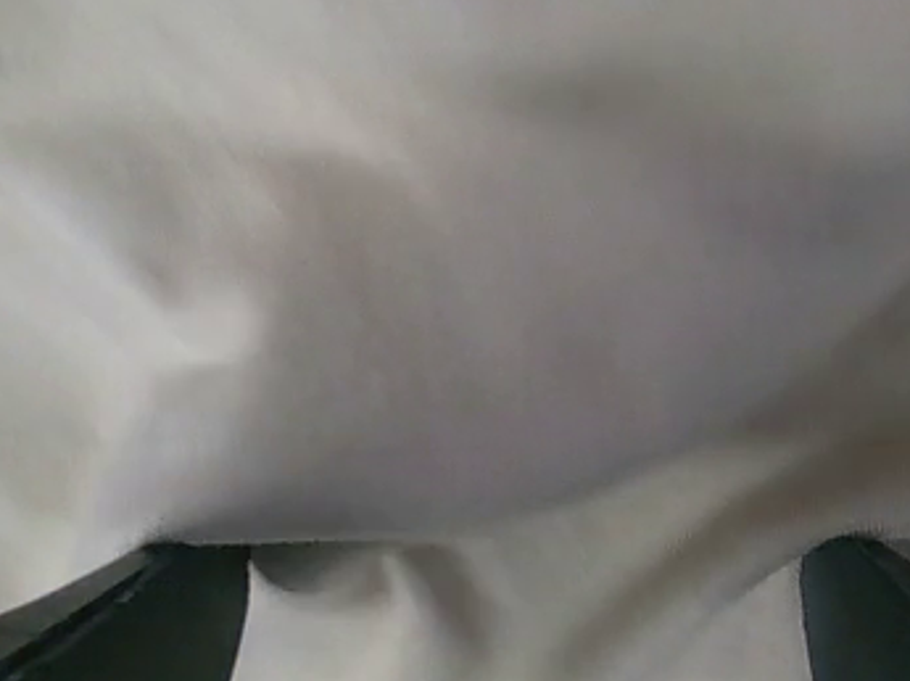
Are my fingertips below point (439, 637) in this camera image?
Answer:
no
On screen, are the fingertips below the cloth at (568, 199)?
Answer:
yes
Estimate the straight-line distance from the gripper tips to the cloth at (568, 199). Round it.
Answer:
roughly 5 centimetres
